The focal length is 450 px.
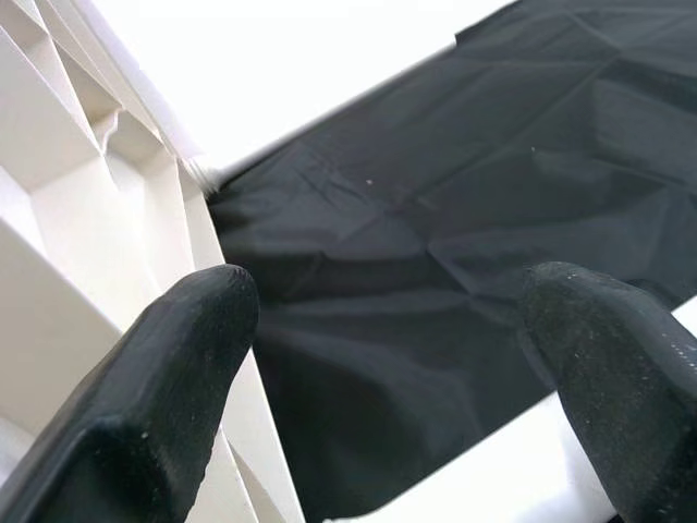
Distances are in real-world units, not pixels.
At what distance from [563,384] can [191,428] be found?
0.226ft

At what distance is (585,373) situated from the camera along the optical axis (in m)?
0.078

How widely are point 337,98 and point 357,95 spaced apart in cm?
2.8

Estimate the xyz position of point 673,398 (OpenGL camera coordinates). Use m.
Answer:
(0.043, -0.019, -0.058)

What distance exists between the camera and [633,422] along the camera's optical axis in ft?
0.217

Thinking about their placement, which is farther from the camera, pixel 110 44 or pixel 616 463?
pixel 110 44

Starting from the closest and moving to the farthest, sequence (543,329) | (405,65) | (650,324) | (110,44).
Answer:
(650,324) < (543,329) < (110,44) < (405,65)

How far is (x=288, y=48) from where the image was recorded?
21.49 inches

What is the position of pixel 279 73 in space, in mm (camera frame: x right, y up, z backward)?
(-94, 237, -554)

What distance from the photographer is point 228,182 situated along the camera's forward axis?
1.777 feet

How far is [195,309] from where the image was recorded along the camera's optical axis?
7.3cm

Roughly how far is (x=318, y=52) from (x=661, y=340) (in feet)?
1.888

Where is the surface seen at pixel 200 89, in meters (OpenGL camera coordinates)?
(-0.186, 0.208, -0.532)

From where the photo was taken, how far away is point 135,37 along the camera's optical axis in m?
0.484

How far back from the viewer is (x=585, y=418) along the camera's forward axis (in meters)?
0.079

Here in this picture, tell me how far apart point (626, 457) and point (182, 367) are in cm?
7.0

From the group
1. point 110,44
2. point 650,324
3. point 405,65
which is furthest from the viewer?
point 405,65

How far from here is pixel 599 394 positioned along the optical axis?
0.074 metres

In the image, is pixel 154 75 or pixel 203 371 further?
pixel 154 75

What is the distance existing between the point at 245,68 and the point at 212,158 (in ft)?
0.389

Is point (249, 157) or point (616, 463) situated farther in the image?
point (249, 157)

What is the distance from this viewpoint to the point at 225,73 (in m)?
0.534

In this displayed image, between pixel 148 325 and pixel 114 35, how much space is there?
1.733 ft
